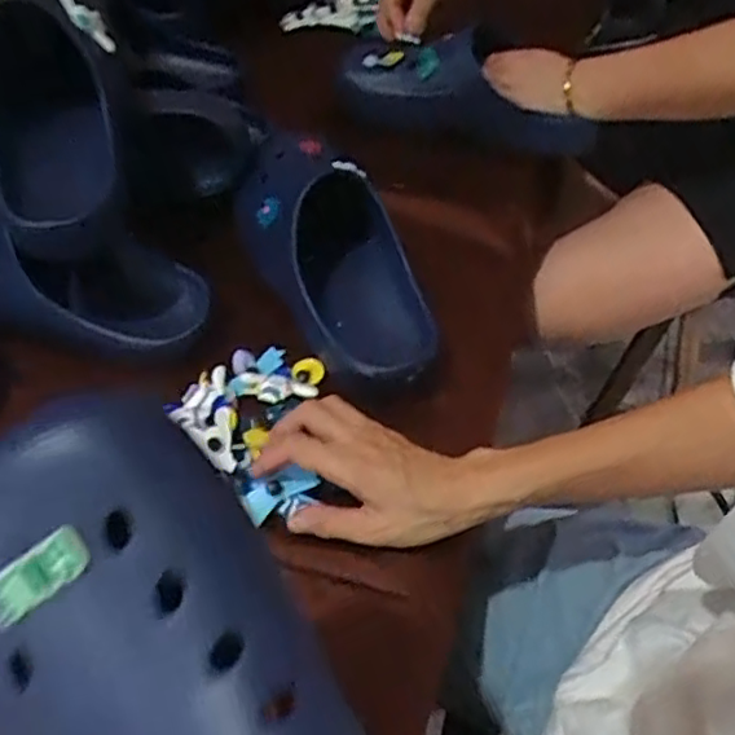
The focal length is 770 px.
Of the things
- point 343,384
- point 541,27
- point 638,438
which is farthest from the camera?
point 541,27

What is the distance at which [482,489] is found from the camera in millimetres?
477

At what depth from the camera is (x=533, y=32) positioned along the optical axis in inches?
32.88

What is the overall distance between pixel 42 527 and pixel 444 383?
457 mm

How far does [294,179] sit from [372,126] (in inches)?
4.37

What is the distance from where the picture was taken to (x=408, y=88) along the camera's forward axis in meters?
0.762

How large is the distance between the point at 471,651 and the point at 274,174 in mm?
440

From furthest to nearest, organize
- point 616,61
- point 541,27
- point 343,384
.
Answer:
point 541,27
point 616,61
point 343,384

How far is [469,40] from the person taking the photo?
0.767m

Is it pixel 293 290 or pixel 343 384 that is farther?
pixel 293 290

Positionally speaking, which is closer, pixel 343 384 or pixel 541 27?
pixel 343 384

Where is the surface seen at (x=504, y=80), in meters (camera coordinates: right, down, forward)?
(0.135, -0.283, 0.761)

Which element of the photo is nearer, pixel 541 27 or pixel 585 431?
pixel 585 431

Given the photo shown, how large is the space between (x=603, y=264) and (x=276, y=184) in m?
0.316

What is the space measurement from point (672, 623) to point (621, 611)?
0.052 meters

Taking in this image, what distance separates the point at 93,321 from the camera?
61.0cm

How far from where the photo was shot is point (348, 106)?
753 millimetres

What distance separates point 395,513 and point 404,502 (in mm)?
10

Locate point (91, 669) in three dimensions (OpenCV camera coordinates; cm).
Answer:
(-8.3, 9.1, 23.1)

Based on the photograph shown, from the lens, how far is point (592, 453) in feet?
1.581

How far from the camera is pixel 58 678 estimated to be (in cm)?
23.3

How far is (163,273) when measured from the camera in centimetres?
59.8

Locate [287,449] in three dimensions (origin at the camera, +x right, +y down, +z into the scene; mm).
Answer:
(-53, 54, 509)
